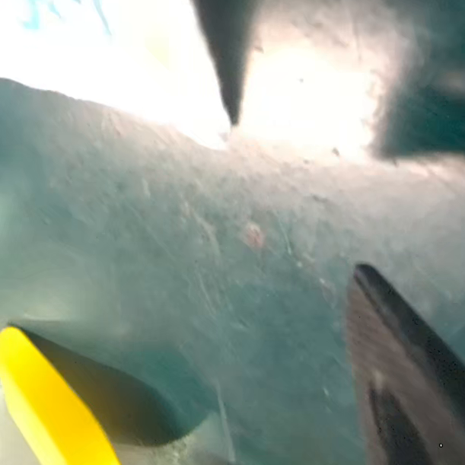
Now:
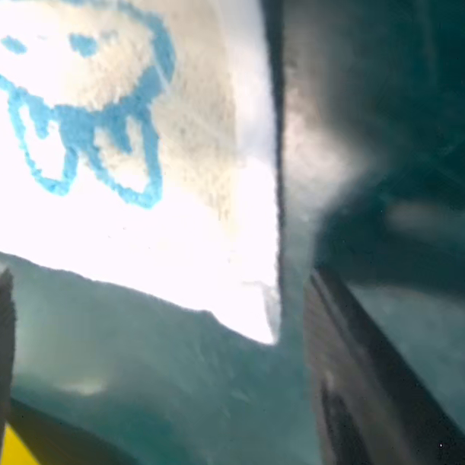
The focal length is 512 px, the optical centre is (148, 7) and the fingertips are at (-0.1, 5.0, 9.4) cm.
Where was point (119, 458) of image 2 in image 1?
[146, 392]
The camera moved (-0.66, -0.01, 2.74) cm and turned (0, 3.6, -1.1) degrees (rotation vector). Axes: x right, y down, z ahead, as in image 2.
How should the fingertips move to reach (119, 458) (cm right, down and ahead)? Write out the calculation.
In image 1: (146, 392)
Lens distortion: small
Without the rotation = (146, 392) rotated by (0, -3.6, 1.1) degrees = (106, 393)
Parallax in y = 393 - 458 = -65 px
Pixels from centre = 393 - 7 = 386 px
Depth = (focal length * move down - pixels from centre * move ahead) / parallax = (512 * (-0.01) - 386 * 2.74) / (-65) = (-5.12 - 1057.64) / (-65) = -1062.76 / (-65) = 16.4 cm
Right of the camera ≈ -0.9 cm
Down from the camera ≈ 13.6 cm
From the fingertips = (right, down, depth) - fingertips = (-0.9, 13.6, 16.4) - (-0.1, 5.0, 9.4) = (-0.8, 8.6, 7.0) cm
Between the fingers? no
